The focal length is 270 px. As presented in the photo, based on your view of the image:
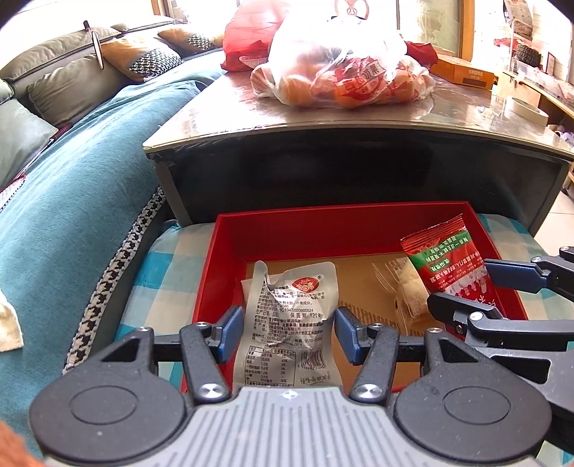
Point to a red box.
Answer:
(323, 230)

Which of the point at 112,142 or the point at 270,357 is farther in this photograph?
the point at 112,142

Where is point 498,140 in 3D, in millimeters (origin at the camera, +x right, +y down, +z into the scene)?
(248, -129, 224)

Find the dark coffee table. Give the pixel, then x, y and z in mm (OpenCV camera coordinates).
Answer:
(358, 161), at (76, -96, 275)

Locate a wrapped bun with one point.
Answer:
[405, 287]

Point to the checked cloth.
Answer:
[168,269]

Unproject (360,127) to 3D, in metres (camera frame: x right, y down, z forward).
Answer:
(0.070, -0.121, 0.240)

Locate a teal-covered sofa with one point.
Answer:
(72, 215)

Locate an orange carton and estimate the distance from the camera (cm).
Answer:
[462,73], 37.0 cm

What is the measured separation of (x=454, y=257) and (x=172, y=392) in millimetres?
165

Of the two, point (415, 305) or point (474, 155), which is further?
point (474, 155)

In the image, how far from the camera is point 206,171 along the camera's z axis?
0.294m

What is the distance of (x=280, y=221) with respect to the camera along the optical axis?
0.898 feet

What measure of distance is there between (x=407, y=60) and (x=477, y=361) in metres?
0.365

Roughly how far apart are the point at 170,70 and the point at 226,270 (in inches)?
42.17

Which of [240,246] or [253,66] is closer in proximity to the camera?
[240,246]

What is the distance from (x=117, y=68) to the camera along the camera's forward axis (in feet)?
2.534

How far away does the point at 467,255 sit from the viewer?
0.481 ft

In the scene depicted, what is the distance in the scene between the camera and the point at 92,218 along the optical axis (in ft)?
0.771

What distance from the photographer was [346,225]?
27.6cm

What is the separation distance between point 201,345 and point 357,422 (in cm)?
5.8

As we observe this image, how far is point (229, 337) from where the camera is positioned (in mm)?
112

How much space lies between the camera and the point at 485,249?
0.716ft
